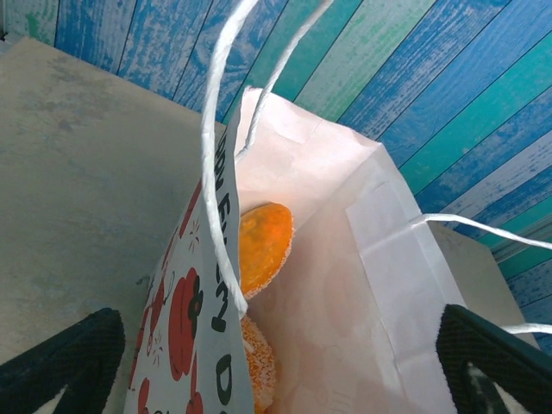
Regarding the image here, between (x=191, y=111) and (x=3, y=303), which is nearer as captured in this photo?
(x=3, y=303)

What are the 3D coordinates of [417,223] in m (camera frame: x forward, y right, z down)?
(0.217, 0.091, 0.011)

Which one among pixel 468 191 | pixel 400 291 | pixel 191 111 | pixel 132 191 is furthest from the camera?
pixel 468 191

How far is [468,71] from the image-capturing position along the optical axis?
0.573 m

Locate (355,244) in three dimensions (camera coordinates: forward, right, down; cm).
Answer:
(24.9, 5.8, 2.7)

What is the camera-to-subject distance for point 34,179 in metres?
0.371

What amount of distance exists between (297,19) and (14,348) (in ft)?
1.734

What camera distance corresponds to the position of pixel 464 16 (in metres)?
0.510

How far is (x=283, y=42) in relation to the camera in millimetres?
532

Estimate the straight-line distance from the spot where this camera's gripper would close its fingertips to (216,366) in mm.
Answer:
42

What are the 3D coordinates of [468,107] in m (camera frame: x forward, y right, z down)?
(0.624, 0.358, -0.187)

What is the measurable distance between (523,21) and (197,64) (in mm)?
515

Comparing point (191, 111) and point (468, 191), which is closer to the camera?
point (191, 111)

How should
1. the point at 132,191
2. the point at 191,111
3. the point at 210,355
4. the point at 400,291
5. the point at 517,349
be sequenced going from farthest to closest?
the point at 191,111 > the point at 132,191 > the point at 400,291 > the point at 210,355 > the point at 517,349

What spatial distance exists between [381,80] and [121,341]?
0.596 metres

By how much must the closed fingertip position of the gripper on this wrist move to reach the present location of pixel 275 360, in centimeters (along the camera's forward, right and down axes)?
(21.2, -0.2, 10.7)

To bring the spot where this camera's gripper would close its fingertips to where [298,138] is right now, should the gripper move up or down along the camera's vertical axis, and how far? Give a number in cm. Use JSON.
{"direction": "up", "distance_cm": 8.1}

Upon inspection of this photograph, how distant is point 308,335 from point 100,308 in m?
0.208

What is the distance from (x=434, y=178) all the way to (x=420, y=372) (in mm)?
652

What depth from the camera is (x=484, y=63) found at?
56.3cm

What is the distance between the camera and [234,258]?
5.08 inches

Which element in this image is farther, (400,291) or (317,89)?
(317,89)

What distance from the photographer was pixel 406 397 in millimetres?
185

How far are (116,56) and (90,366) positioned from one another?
22.73 inches

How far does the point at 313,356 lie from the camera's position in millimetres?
265

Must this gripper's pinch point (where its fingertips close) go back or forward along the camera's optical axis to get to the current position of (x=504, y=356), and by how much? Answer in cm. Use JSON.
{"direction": "back", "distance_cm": 2.9}

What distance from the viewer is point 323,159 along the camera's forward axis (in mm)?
254
